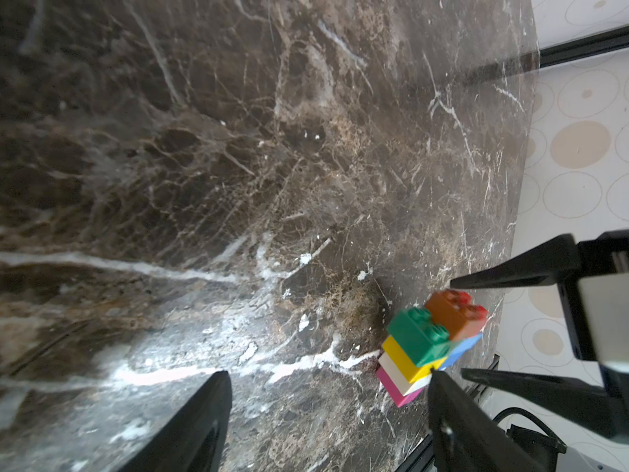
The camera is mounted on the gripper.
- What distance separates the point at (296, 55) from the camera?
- Estimated at 14.4 centimeters.
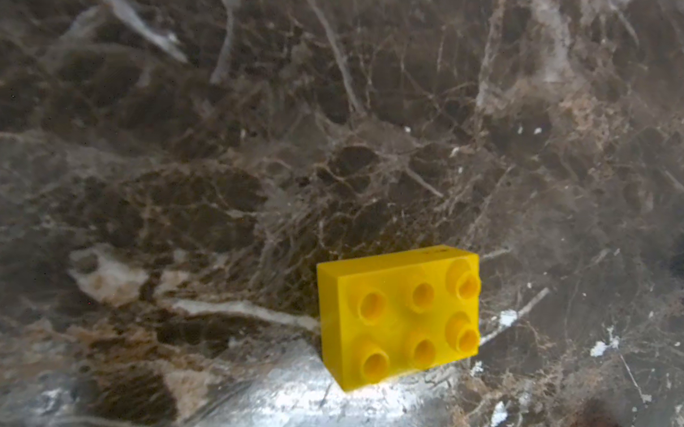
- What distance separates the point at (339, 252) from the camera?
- Estimated at 12.0 centimeters.
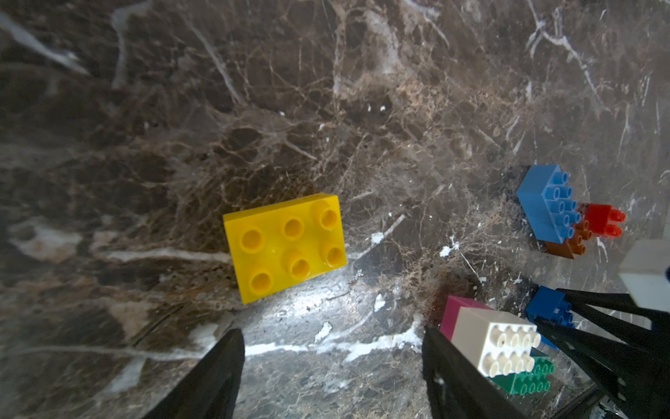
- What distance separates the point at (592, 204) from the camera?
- Estimated at 26.9 centimeters.
